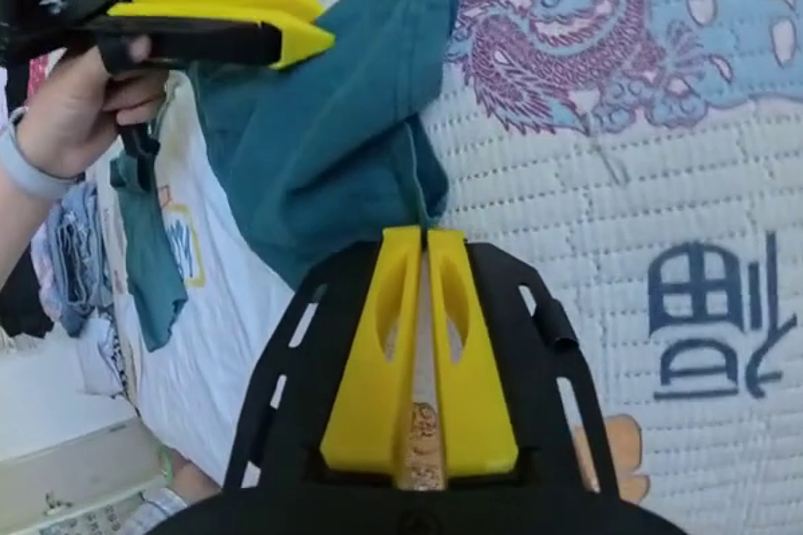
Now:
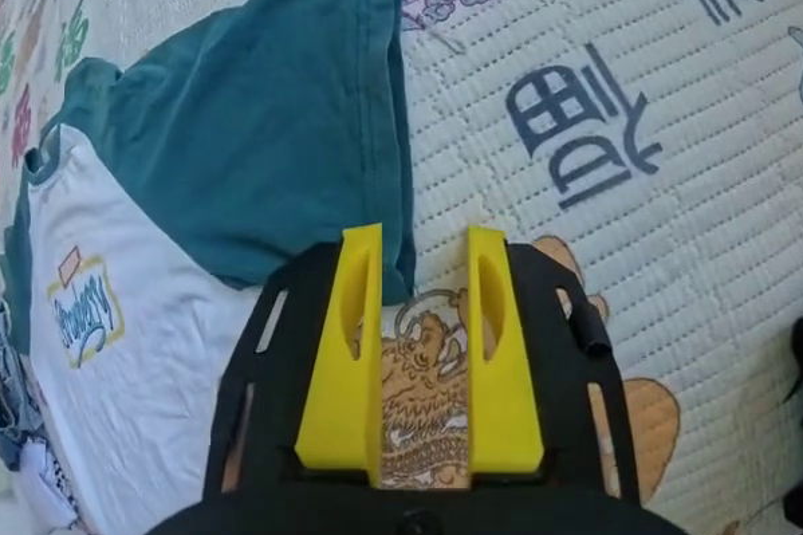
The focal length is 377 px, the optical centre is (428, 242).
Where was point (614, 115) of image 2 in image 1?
[755, 329]
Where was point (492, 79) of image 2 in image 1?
[646, 232]
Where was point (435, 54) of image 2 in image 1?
[590, 173]
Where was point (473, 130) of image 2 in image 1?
[601, 281]
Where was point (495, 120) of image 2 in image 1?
[629, 278]
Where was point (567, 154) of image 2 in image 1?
[687, 350]
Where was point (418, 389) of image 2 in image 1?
hidden
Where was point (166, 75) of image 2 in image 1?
hidden
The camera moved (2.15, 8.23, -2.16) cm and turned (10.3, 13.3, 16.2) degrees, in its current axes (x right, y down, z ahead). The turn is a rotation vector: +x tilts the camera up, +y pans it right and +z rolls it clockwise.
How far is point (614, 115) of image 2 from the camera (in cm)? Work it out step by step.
In image 1: (755, 329)
Lens distortion: too large to triangulate
Depth by eye ≈ 16.0 cm
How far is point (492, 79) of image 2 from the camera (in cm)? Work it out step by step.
In image 1: (646, 232)
Lens distortion: too large to triangulate
Depth by eye ≈ 17.4 cm
